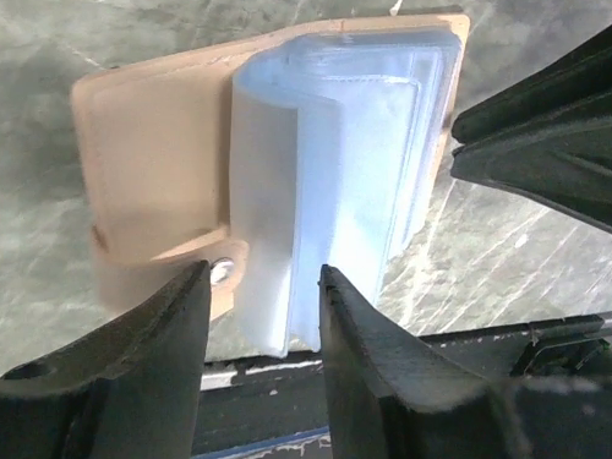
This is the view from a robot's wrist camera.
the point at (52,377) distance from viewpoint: 7.0 centimetres
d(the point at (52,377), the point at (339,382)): 4.9 centimetres
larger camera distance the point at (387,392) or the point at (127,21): The point at (127,21)
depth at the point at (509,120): 20.7 centimetres
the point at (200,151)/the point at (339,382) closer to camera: The point at (339,382)
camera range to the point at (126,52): 15.4 centimetres
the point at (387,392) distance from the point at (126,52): 13.1 centimetres
